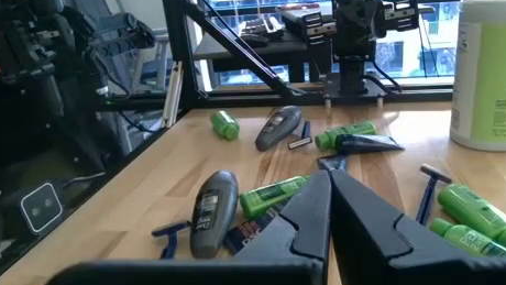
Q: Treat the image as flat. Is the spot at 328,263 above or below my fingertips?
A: below
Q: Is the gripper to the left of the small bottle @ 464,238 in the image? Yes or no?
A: yes
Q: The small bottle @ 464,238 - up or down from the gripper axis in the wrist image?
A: down
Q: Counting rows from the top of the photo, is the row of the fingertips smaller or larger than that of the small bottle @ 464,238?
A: smaller
